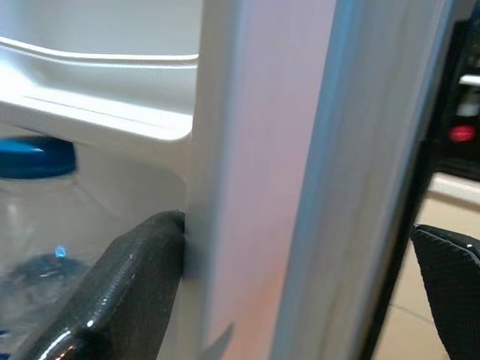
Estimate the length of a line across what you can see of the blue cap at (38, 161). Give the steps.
Physical size ≈ 1.6 cm
Edges: (38, 136), (38, 178)
Size in the image = 178 - 136 = 42 px
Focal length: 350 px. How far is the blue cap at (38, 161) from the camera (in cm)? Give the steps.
Distance = focal length · physical size / size in the image = 350 · 1.6 / 42 = 13.3 cm
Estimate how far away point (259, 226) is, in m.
0.107
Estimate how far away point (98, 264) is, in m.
0.070
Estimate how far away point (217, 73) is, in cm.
7.9
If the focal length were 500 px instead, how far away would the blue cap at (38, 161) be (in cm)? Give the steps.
Distance = focal length · physical size / size in the image = 500 · 1.6 / 42 = 19.0 cm
